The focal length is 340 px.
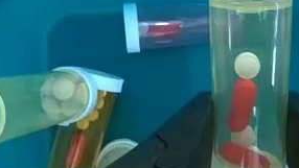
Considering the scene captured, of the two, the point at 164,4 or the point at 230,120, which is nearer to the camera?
the point at 230,120

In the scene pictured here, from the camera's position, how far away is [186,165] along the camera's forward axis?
2.50 inches

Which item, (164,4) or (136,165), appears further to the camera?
(164,4)

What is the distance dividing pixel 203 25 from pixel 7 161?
11.0cm

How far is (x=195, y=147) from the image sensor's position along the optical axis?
0.231 feet

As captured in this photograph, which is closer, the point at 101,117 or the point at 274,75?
the point at 274,75

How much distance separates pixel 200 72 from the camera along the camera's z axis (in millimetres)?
200

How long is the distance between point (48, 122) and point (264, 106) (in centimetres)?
9.7

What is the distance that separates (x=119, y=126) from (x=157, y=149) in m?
0.13

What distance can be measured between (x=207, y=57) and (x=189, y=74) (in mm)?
15

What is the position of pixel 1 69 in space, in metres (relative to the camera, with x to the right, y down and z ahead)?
(-0.060, -0.007, 0.154)

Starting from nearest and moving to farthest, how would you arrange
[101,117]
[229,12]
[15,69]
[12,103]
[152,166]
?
[152,166] → [229,12] → [12,103] → [15,69] → [101,117]

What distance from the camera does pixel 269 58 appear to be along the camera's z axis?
8.5cm

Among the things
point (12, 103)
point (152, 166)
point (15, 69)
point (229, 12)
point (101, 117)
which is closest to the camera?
point (152, 166)

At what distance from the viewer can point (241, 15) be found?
8.2 cm

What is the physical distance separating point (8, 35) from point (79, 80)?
0.115 ft

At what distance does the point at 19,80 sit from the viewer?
0.14 m

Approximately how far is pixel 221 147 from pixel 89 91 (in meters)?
0.09

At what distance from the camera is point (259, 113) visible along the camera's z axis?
0.09m

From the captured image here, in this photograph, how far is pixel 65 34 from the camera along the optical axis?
198 mm

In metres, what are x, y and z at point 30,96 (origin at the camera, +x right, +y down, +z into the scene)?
(-0.043, 0.004, 0.138)

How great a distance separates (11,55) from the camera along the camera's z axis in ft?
0.53

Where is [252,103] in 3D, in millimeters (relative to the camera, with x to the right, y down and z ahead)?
(27, 5, 89)
